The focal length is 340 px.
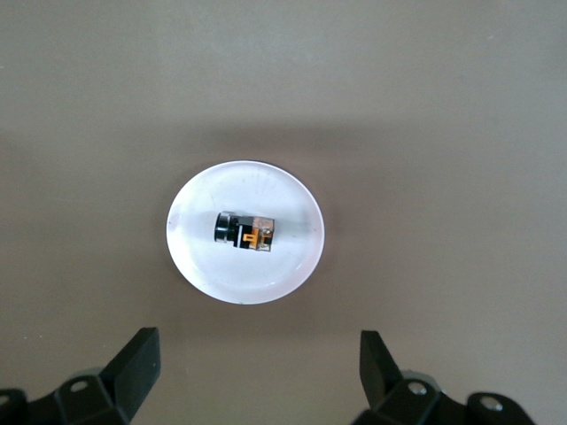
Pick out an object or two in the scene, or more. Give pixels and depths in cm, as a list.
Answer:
- pale pink plate [240, 274]: 44.3 cm
- orange switch [244, 231]: 38.8 cm

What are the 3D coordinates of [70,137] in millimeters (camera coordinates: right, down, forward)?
(-239, -85, 377)

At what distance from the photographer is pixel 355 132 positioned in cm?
38.9

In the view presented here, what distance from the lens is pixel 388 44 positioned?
35.9 cm

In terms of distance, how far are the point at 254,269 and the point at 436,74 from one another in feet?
1.018

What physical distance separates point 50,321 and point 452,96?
0.579 meters

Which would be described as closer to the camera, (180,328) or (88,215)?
(88,215)

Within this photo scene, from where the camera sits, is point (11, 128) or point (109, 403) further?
point (11, 128)

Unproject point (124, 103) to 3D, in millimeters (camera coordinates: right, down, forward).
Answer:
(-174, -120, 367)

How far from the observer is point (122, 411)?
4.52 inches

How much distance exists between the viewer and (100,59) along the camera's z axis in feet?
1.154

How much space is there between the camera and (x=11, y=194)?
39.6 cm

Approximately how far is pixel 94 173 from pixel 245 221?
183 millimetres

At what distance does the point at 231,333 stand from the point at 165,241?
0.160m

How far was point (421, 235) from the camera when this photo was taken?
43.7cm

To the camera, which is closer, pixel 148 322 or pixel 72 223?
pixel 72 223

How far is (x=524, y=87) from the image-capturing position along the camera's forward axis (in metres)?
0.379

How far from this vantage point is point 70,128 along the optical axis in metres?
0.374
